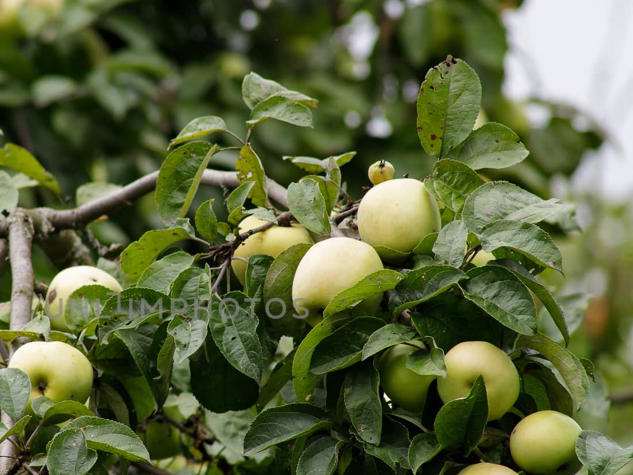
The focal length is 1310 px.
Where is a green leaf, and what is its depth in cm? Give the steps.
Position in the image: (447, 106)
Endpoints: (433, 156), (459, 59)
Apparent span = √((459 - 433)² + (156 - 59)²) = 100 px
Real span ≈ 7.1 cm
Distance from the camera = focal length × real span / apparent span = 1310 × 7.1 / 100 = 93.0 cm
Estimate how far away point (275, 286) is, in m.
0.92
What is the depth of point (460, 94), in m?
0.93
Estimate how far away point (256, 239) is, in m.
0.97
